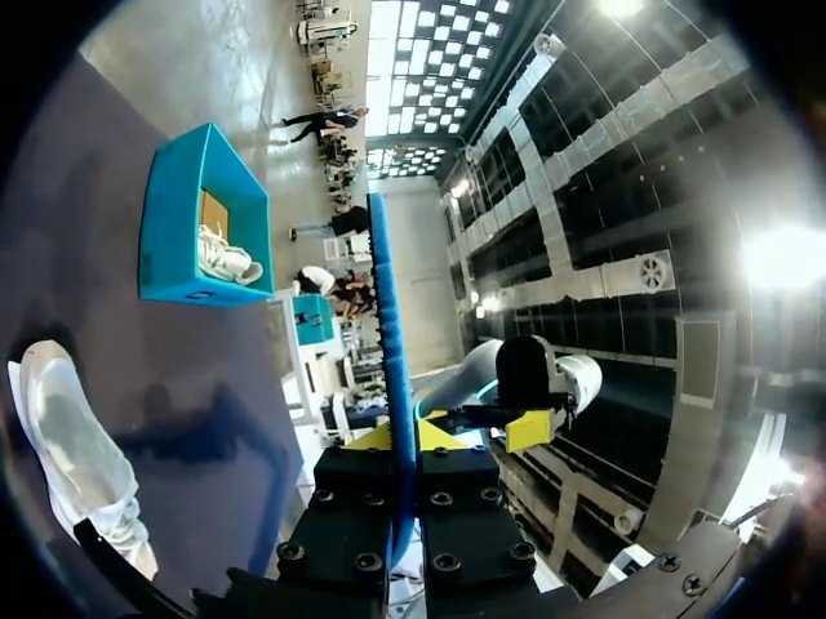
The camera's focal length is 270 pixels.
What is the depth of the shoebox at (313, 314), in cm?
156.6
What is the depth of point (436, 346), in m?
8.23
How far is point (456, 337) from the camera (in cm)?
846.3
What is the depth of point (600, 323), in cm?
496.8
